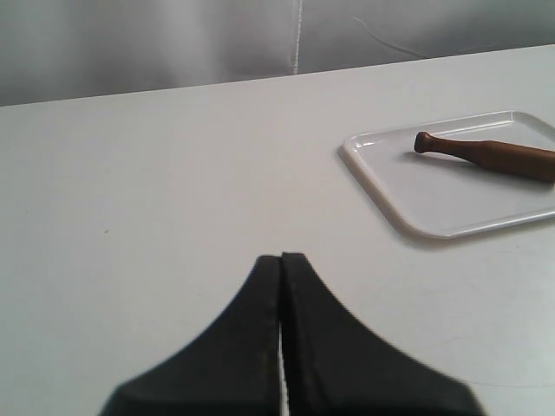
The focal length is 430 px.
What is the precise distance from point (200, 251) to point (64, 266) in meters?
0.133

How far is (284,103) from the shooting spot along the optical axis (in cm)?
59.2

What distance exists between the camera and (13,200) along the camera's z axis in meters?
0.488

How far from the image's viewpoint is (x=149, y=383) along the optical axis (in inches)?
2.25

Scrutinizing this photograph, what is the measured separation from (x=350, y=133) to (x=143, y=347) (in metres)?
0.326

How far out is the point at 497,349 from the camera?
0.304 meters

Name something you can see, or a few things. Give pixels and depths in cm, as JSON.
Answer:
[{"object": "dark reddish-brown pestle", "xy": [486, 155], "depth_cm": 43.5}]

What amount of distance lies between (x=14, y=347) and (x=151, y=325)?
0.398 feet

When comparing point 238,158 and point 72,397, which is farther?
point 238,158

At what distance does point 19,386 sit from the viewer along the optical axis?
34.1 cm

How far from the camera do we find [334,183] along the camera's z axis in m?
0.446

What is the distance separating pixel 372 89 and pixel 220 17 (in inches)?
9.57

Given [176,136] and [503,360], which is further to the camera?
[176,136]

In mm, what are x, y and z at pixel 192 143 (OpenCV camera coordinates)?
(-105, -57, 534)

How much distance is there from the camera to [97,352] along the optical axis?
1.122 ft

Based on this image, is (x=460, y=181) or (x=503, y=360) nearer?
(x=503, y=360)

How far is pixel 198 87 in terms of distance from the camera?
2.161ft

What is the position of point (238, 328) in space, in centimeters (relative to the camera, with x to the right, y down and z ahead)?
(-0.7, 2.5, 7.7)
